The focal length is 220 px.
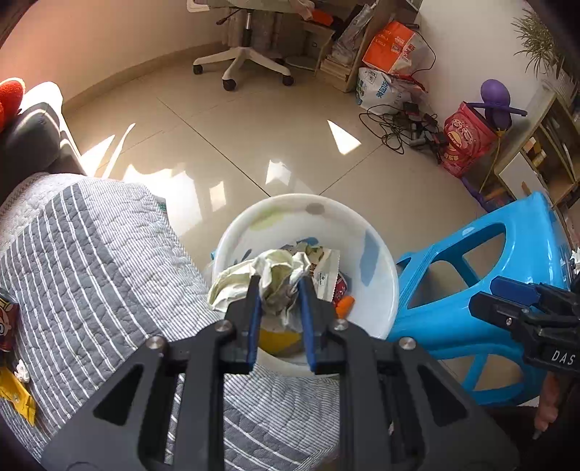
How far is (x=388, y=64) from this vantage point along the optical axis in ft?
2.641

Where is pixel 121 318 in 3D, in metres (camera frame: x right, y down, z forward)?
(-0.167, 0.096, 0.178)

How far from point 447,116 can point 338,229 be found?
3.977ft

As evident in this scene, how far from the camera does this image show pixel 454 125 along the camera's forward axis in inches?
30.74

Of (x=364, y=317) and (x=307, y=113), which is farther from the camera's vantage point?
(x=307, y=113)

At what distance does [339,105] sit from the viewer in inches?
38.72

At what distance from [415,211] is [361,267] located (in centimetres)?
59.9

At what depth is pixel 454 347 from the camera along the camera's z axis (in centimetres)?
21.0

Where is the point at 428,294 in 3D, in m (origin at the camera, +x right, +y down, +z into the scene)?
(0.451, 0.203, 0.545)

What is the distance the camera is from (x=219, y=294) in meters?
0.122

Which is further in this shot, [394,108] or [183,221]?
[394,108]

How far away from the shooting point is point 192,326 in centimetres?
19.0

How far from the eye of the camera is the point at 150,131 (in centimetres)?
70.3

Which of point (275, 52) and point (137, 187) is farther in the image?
point (275, 52)

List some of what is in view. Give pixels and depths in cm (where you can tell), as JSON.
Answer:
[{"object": "white trash bin", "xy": [381, 261], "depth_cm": 23.2}, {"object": "grey striped quilt", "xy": [91, 254], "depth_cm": 20.1}, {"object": "yellow wrapper", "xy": [15, 395]}, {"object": "office chair", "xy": [242, 52], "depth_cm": 90.3}, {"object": "orange peel", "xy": [344, 304], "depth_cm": 27.3}, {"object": "crumpled whitish paper wad", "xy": [270, 268], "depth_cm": 11.8}]

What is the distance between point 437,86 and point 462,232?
0.998 metres

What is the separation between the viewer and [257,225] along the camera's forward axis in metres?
0.240

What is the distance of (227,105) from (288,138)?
0.329 meters
